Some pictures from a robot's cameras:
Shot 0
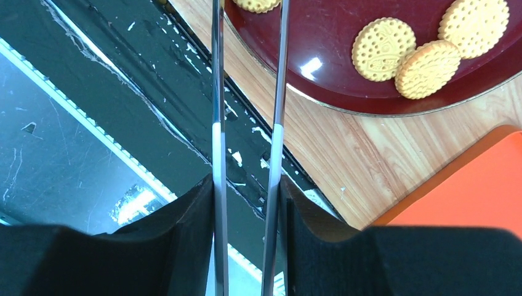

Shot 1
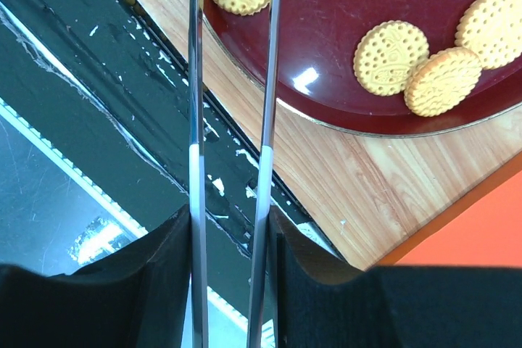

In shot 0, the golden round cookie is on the right.
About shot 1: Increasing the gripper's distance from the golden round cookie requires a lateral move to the left.
